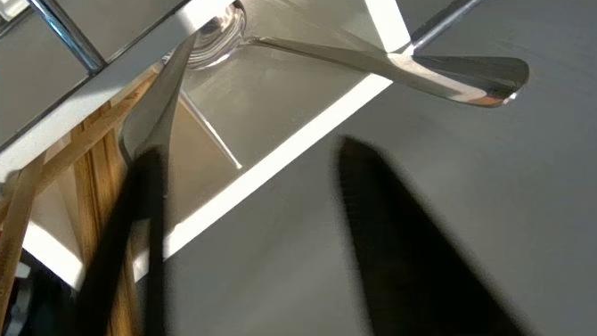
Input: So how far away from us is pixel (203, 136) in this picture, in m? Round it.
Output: Estimated at 0.25 m.
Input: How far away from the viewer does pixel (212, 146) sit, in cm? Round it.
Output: It's about 24 cm away.
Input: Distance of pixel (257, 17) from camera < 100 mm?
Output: Nope
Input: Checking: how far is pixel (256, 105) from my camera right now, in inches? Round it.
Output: 10 in, roughly.
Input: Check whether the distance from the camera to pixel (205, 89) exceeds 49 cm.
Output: Nope
